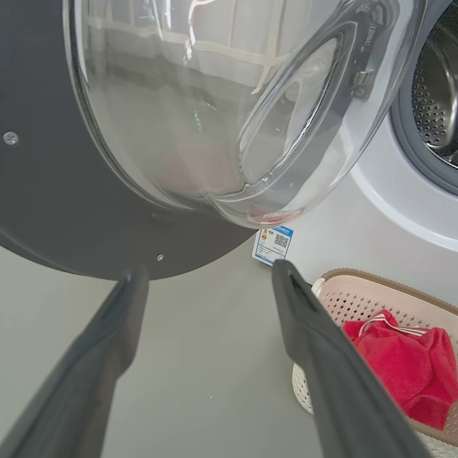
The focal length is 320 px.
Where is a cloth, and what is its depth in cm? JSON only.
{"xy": [408, 355], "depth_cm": 39.4}
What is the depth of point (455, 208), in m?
0.45
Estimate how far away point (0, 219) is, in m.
0.17
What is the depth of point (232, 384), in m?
0.48
